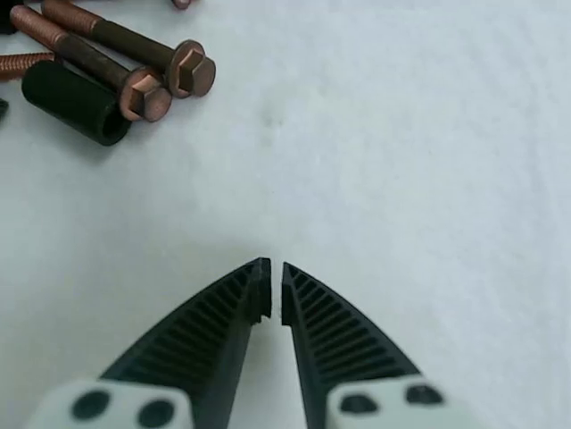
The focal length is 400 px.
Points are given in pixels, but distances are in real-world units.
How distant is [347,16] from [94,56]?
0.096 m

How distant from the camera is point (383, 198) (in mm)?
145

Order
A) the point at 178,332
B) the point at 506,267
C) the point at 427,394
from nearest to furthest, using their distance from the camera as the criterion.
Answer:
the point at 427,394 → the point at 178,332 → the point at 506,267

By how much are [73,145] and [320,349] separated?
0.404ft

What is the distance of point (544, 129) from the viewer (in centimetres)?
14.4

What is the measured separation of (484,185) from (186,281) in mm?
111

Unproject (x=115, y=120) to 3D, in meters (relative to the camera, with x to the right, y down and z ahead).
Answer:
(-0.066, -0.035, 0.150)

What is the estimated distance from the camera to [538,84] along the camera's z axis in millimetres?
147

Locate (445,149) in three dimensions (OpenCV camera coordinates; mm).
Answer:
(55, -23, 146)

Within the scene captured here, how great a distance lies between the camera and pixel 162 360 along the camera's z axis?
8.8 cm

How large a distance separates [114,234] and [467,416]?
12.7 centimetres

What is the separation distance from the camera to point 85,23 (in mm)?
152

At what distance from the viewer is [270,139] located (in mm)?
150

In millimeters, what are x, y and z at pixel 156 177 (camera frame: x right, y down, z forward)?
(-51, -14, 151)

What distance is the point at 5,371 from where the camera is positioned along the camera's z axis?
144 mm

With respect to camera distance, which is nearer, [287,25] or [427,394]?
[427,394]

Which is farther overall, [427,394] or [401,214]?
[401,214]

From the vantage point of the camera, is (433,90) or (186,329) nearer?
(186,329)

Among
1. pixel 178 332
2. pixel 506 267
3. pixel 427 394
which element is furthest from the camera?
pixel 506 267

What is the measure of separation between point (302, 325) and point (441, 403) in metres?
0.039

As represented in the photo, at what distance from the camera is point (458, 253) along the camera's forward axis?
0.141 metres

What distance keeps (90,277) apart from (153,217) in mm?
31

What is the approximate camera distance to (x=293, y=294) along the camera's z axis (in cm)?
11.5
